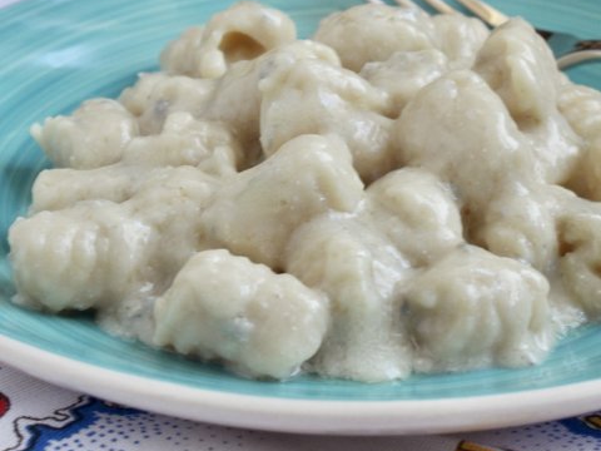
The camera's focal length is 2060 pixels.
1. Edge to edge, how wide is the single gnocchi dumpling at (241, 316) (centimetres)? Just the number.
1.9
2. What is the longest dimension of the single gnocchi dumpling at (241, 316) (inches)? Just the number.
1.2
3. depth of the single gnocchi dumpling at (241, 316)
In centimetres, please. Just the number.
36.5
